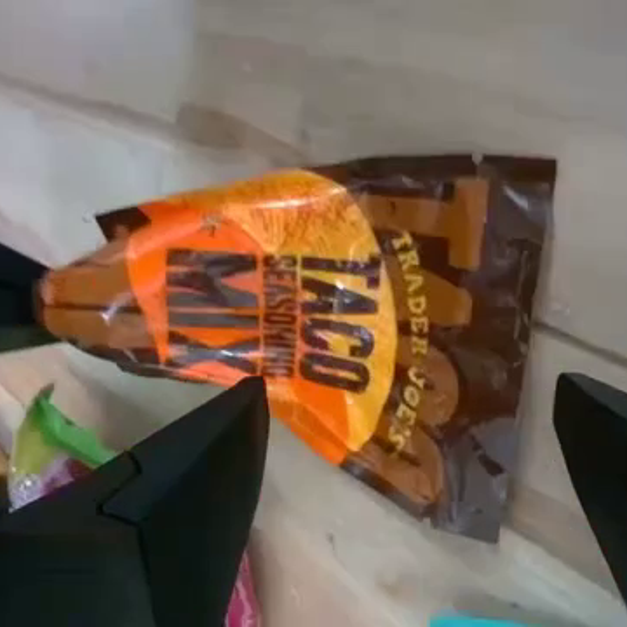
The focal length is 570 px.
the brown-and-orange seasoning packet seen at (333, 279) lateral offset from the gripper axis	0.8 inches left
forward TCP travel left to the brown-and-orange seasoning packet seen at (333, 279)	1.2 inches
